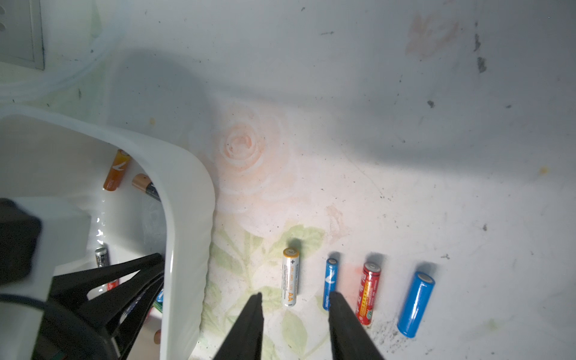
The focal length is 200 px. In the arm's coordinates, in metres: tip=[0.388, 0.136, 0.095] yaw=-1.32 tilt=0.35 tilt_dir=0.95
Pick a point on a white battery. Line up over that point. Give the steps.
White battery: pixel (291, 261)
Spot straight below the gripper: (312, 227)
Error right in the picture ~ -0.016 m
Error up in the picture ~ -0.025 m
Picture right, in the arm's axes = (cos(yaw), sin(yaw)) = (cos(-1.32), sin(-1.32)) = (0.248, -0.969)
Picture up, in the arm's axes = (-sin(yaw), cos(yaw)) = (0.969, 0.248)
Move = error right * picture right + error up * picture up = -0.016 * (0.248, -0.969) + (-0.025) * (0.969, 0.248) = (-0.028, 0.009) m
Target = tip + move = (0.388, 0.136) + (-0.028, 0.009) = (0.360, 0.145) m
Length of the move = sqrt((-0.028)**2 + 0.009**2) = 0.029 m
Lined up before the move (within 0.02 m)? 0.029 >= 0.02, so no
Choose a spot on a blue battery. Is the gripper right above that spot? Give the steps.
Blue battery: pixel (423, 283)
Spot straight below the gripper: (312, 227)
Error right in the picture ~ 0.085 m
Error up in the picture ~ -0.029 m
Picture right, in the arm's axes = (cos(yaw), sin(yaw)) = (cos(-1.32), sin(-1.32)) = (0.248, -0.969)
Picture up, in the arm's axes = (-sin(yaw), cos(yaw)) = (0.969, 0.248)
Move = error right * picture right + error up * picture up = 0.085 * (0.248, -0.969) + (-0.029) * (0.969, 0.248) = (-0.007, -0.090) m
Target = tip + move = (0.388, 0.136) + (-0.007, -0.090) = (0.381, 0.046) m
Length of the move = sqrt((-0.007)**2 + (-0.090)**2) = 0.090 m
Lined up (within 0.02 m)? 0.090 >= 0.02, so no
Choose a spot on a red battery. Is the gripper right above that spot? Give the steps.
Red battery: pixel (370, 275)
Spot straight below the gripper: (312, 227)
Error right in the picture ~ 0.048 m
Error up in the picture ~ -0.029 m
Picture right, in the arm's axes = (cos(yaw), sin(yaw)) = (cos(-1.32), sin(-1.32)) = (0.248, -0.969)
Picture up, in the arm's axes = (-sin(yaw), cos(yaw)) = (0.969, 0.248)
Move = error right * picture right + error up * picture up = 0.048 * (0.248, -0.969) + (-0.029) * (0.969, 0.248) = (-0.016, -0.054) m
Target = tip + move = (0.388, 0.136) + (-0.016, -0.054) = (0.372, 0.082) m
Length of the move = sqrt((-0.016)**2 + (-0.054)**2) = 0.056 m
Lined up (within 0.02 m)? 0.056 >= 0.02, so no
